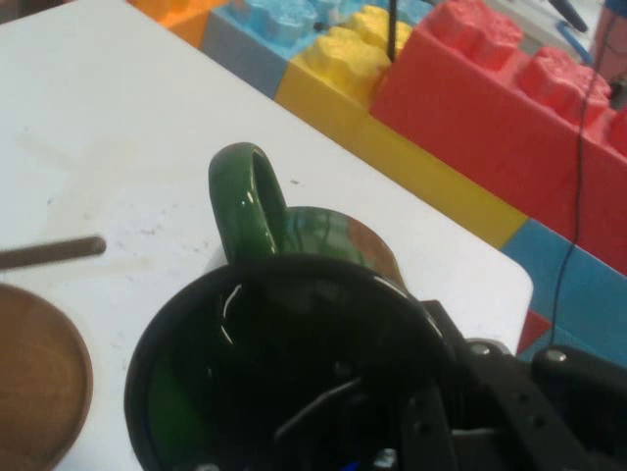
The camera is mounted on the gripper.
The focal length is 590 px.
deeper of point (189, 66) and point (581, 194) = point (581, 194)
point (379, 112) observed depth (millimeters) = 926
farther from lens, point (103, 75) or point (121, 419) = point (103, 75)
